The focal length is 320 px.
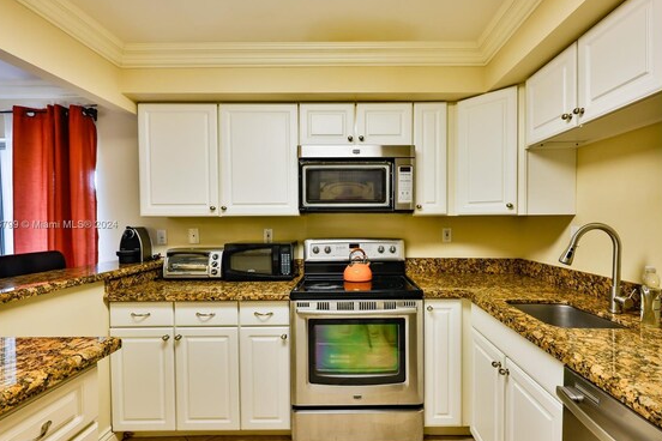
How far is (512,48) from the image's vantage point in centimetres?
170

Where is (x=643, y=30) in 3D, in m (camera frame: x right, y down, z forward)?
(1.06, -0.64, 1.05)

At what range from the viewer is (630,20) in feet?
3.64

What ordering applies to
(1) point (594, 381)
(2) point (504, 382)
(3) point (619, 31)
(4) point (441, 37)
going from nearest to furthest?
(1) point (594, 381) < (3) point (619, 31) < (2) point (504, 382) < (4) point (441, 37)

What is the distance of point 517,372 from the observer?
4.25ft

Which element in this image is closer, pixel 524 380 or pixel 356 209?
pixel 524 380

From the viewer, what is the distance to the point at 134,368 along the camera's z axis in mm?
1935

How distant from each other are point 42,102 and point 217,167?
1761 millimetres

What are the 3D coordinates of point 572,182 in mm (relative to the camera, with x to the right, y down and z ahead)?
(1436, -223, 1847)

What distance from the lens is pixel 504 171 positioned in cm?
195

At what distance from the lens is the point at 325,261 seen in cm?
234

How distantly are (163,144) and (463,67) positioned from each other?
2025mm

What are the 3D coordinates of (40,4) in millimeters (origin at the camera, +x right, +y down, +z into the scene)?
(-1368, -1023, 1629)

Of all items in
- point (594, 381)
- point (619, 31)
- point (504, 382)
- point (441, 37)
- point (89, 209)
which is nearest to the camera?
point (594, 381)

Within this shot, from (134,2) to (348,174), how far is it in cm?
142

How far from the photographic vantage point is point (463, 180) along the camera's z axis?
2.11 m

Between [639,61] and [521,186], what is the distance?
2.98 ft

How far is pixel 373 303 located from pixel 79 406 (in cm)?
131

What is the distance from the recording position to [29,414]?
757 millimetres

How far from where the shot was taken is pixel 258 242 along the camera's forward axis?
2.43m

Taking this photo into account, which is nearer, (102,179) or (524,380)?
(524,380)

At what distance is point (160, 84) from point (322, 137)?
3.51 feet

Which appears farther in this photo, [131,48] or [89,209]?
[89,209]
